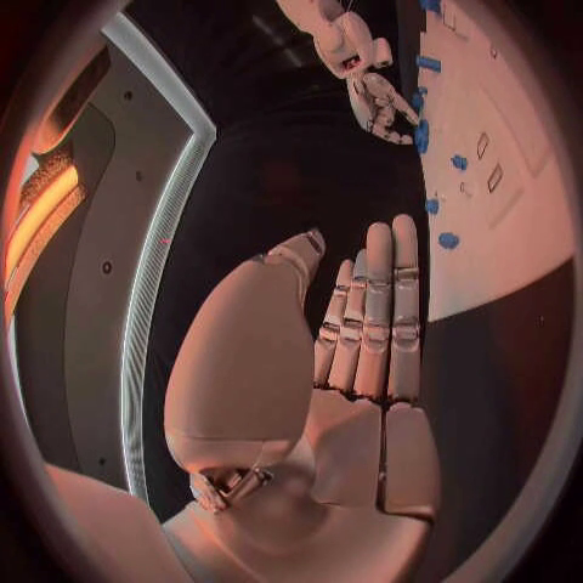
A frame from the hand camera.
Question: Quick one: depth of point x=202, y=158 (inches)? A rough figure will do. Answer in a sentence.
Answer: From where the picture was taken, point x=202, y=158 is about 49 inches away.

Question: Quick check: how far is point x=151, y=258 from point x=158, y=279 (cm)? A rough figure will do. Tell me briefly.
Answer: Straight-line distance, point x=151, y=258 to point x=158, y=279: 15 centimetres.

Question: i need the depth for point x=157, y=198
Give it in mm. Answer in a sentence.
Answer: The range from the camera to point x=157, y=198 is 980 millimetres.

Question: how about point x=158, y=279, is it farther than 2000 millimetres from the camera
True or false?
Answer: false

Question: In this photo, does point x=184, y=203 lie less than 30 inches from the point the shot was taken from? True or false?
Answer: false

